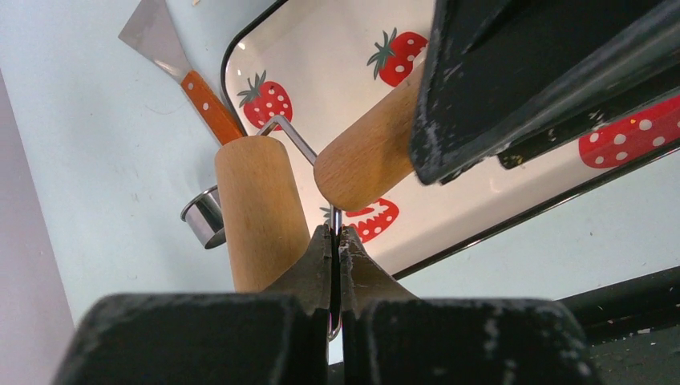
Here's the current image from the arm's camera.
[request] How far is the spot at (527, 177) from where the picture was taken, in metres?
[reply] 0.254 m.
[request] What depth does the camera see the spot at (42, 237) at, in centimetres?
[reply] 46.6 cm.
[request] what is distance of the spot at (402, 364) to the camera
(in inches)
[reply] 1.2 in.
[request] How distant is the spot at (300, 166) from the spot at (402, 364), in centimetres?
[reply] 29.5 cm.
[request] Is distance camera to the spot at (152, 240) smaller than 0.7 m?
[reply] Yes.
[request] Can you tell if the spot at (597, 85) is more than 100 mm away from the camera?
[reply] No.
